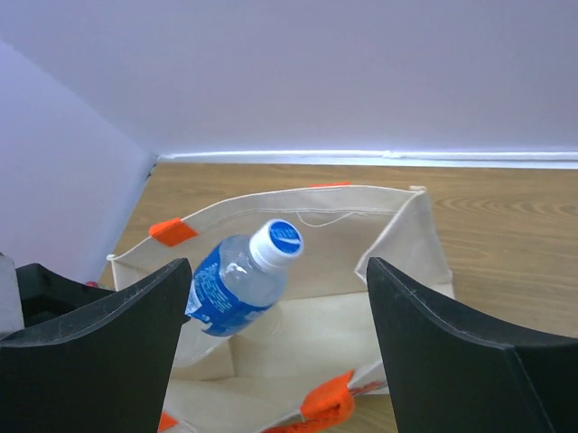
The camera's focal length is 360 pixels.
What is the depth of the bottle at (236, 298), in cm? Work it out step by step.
Real size ≈ 5.7 cm
Endpoints: (204, 260), (254, 320)
Size in the image = √((254 - 204)² + (320 - 260)²) = 78 px
Depth = focal length × real size / size in the image = 360 × 5.7 / 78 = 26.3 cm
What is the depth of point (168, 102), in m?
0.689
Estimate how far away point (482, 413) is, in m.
0.062
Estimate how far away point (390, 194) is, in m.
0.281
